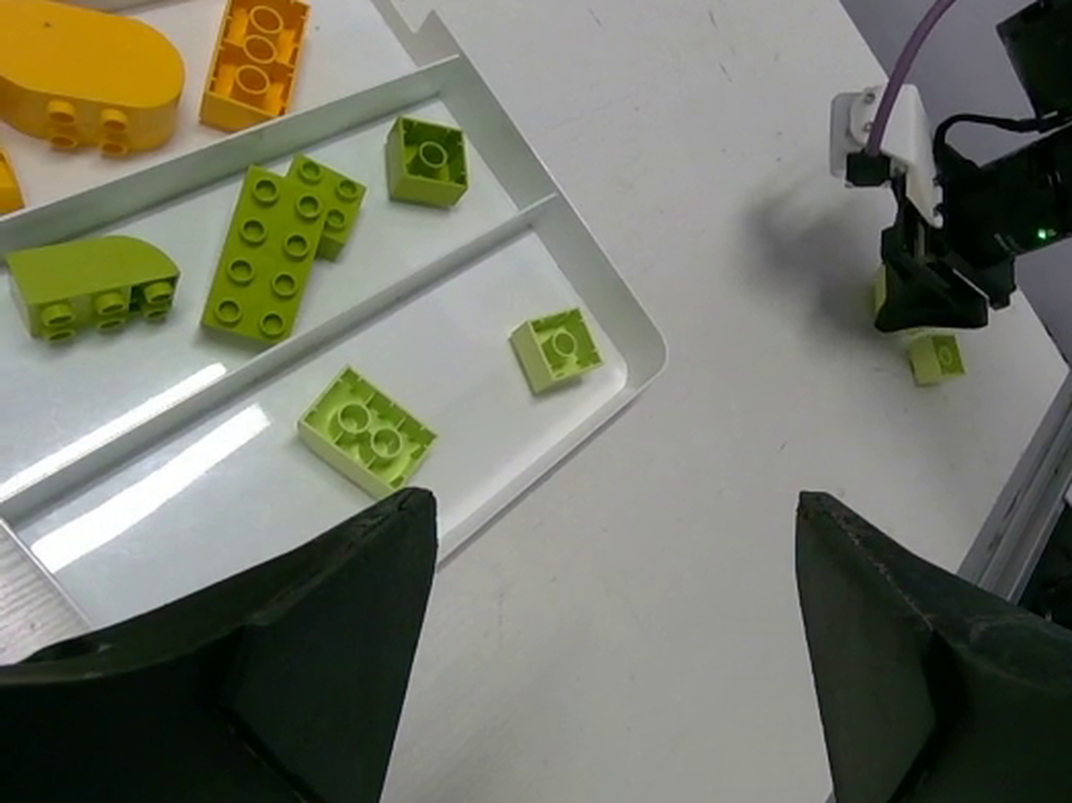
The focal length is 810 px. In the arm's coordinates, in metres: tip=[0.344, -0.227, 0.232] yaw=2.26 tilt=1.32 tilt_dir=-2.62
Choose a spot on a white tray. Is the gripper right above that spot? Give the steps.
White tray: at (156, 472)
Spot straight below the gripper: (322, 628)
Gap right in the picture: about -0.070 m
Gap up in the picture: about 0.051 m
Picture right, in the arm's axes = (cos(yaw), sin(yaw)) = (cos(2.26), sin(2.26)) = (-0.636, 0.772)
Picture up, in the arm's axes = (-sin(yaw), cos(yaw)) = (-0.772, -0.636)
Move = gap right * picture right + gap up * picture up = -0.070 * (-0.636, 0.772) + 0.051 * (-0.772, -0.636) = (0.005, -0.086) m
Goal = tip + move = (0.344, -0.227) + (0.005, -0.086) = (0.349, -0.313) m
Length of the move = sqrt(0.005^2 + (-0.086)^2) = 0.086 m
Lined up (within 0.02 m)? 0.086 >= 0.02, so no
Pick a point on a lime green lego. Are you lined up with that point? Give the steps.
Lime green lego: at (103, 281)
Spot straight below the gripper: (322, 628)
Gap right in the picture: about -0.100 m
Gap up in the picture: about 0.105 m
Picture right, in the arm's axes = (cos(yaw), sin(yaw)) = (cos(2.26), sin(2.26)) = (-0.636, 0.772)
Picture up, in the arm's axes = (-sin(yaw), cos(yaw)) = (-0.772, -0.636)
Move = gap right * picture right + gap up * picture up = -0.100 * (-0.636, 0.772) + 0.105 * (-0.772, -0.636) = (-0.017, -0.144) m
Goal = tip + move = (0.344, -0.227) + (-0.017, -0.144) = (0.327, -0.371) m
Length of the move = sqrt((-0.017)^2 + (-0.144)^2) = 0.145 m
Lined up (within 0.02 m)? 0.145 >= 0.02, so no
